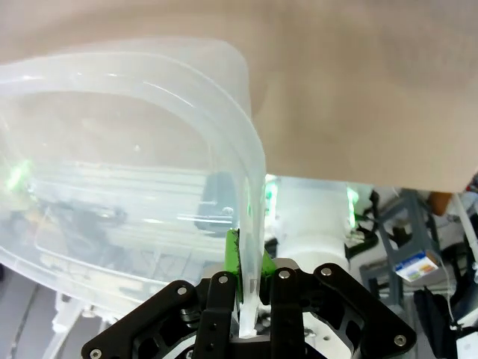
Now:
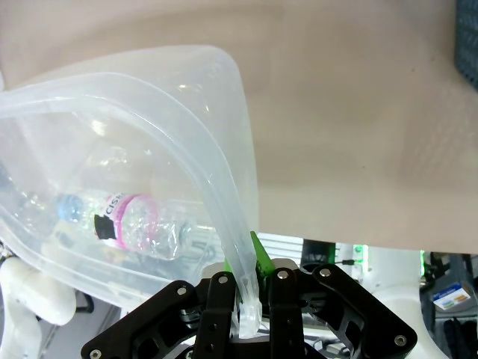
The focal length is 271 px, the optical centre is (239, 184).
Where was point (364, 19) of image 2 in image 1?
out of view
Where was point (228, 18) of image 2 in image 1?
out of view
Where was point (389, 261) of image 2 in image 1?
[300, 206]
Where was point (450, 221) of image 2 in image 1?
[358, 129]
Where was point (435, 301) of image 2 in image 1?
[398, 272]
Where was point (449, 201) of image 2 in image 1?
[346, 95]
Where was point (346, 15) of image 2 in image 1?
out of view
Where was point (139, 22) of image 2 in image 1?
out of view
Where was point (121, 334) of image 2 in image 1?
on the gripper
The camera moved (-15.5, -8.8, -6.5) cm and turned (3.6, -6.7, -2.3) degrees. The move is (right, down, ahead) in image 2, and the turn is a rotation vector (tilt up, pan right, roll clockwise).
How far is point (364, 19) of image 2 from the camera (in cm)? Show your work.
Match in image 1: out of view, so can't triangulate
Estimated depth ≈ 19.4 cm
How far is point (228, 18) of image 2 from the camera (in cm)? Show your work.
Match in image 1: out of view, so can't triangulate
Estimated depth ≈ 22.7 cm
